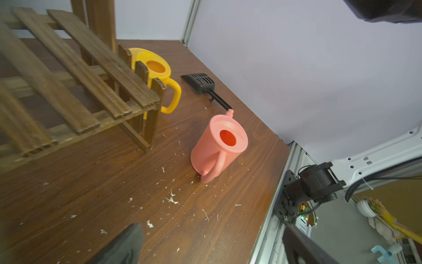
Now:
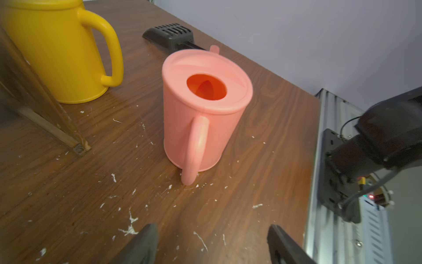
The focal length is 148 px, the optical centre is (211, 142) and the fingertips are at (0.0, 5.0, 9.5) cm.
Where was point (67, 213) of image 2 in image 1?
[140, 183]
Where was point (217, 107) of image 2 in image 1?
[231, 149]
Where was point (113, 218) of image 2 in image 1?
[163, 191]
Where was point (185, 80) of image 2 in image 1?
[219, 132]
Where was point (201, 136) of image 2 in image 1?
[222, 161]
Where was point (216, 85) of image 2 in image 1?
[231, 137]
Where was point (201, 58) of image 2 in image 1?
[227, 122]
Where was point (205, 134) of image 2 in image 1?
[224, 160]
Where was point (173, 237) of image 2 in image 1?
[192, 209]
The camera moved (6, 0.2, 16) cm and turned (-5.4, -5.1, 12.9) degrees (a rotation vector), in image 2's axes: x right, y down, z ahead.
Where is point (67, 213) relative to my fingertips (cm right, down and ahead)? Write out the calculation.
Match in image 1: (140, 183)
Lens distortion: small
Without the rotation = (140, 183) rotated by (5.4, 5.1, -12.9) degrees = (166, 180)
Disparity in x = 166 - 67 = 99 px
Pixels from centre = 166 - 211 = -45 px
Depth = (focal length * move right - pixels from centre * move ahead) / disparity = (148 * 6 - (-45) * 16) / 99 = (888 - (-720)) / 99 = 1608 / 99 = 16.2 cm
Right of the camera: about -15.8 cm
Down from the camera: about 7.2 cm
Offset = (right, down, depth) - fingertips = (-15.8, 7.2, 16.2) - (0.0, 5.0, 9.5) = (-15.8, 2.2, 6.7) cm
Would the fingertips close on that exact spot? no
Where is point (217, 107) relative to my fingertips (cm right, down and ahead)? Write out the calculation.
Match in image 1: (231, 149)
Lens distortion: small
Without the rotation = (231, 149) rotated by (5.4, 5.1, -12.9) degrees = (244, 129)
Disparity in x = 244 - 217 = 27 px
Pixels from centre = 244 - 211 = 33 px
Depth = (focal length * move right - pixels from centre * move ahead) / disparity = (148 * 6 - 33 * 16) / 27 = (888 - 528) / 27 = 360 / 27 = 13.3 cm
Right of the camera: about 0.6 cm
Down from the camera: about -3.0 cm
Offset = (right, down, depth) - fingertips = (0.6, -3.0, 13.3) - (0.0, 5.0, 9.5) = (0.6, -8.0, 3.8) cm
Would the fingertips close on that exact spot? no
